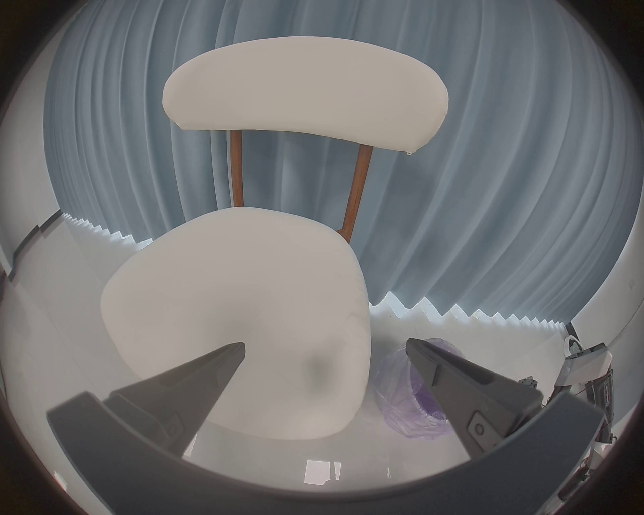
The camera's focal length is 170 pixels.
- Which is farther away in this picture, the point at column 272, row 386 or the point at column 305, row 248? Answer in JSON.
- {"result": "point at column 305, row 248"}
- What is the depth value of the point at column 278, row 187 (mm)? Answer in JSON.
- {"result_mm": 466}
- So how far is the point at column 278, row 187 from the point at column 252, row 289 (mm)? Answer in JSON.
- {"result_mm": 351}
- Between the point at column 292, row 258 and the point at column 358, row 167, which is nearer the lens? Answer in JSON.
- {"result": "point at column 292, row 258"}
